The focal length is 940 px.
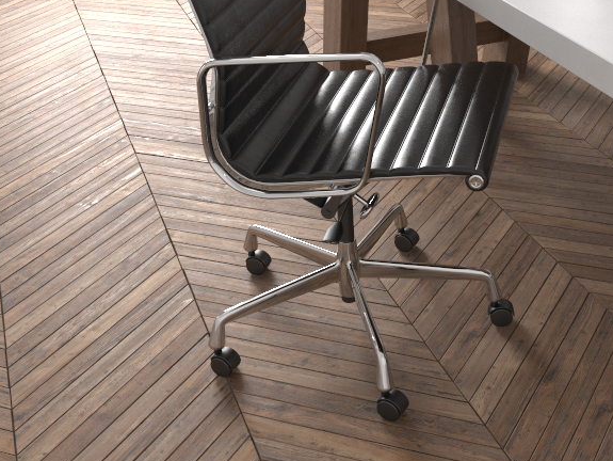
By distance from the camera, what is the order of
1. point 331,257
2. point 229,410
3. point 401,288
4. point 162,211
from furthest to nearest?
point 162,211
point 401,288
point 331,257
point 229,410

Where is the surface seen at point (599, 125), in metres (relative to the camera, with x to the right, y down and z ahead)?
(0.95, -0.34, 3.01)

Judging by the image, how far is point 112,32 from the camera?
406 centimetres

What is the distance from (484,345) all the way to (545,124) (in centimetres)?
119

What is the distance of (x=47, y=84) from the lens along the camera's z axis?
3.59 m

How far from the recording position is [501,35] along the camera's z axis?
3.34 meters

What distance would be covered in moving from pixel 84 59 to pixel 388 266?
214cm

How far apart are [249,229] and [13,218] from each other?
80cm

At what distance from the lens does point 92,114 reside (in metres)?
3.33

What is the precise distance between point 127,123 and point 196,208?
0.68m

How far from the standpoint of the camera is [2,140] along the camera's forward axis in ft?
10.5

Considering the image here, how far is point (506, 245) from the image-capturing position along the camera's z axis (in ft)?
7.98

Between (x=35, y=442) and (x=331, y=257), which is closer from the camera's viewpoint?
(x=35, y=442)

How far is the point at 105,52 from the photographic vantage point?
3.86 metres

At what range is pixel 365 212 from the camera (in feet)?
5.86

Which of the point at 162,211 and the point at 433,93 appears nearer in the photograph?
the point at 433,93

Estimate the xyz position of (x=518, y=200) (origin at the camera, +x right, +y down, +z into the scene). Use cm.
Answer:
(60, -9, 263)

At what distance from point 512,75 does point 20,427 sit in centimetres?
126

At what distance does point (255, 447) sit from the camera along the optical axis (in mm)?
1895

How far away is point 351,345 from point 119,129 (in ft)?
4.70

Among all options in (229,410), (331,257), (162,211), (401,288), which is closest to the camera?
(229,410)

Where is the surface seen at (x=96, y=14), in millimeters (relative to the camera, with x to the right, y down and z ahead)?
(-940, -970, 4292)

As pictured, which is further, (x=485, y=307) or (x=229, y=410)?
(x=485, y=307)
